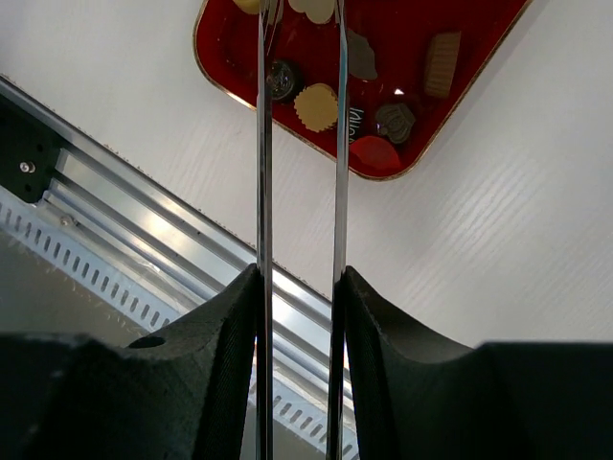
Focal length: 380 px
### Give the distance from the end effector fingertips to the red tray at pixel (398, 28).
The fingertips are 6.8 in from the red tray.

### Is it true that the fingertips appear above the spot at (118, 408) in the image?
Yes.

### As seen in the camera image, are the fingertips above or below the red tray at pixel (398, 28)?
In the camera image, the fingertips are below the red tray at pixel (398, 28).

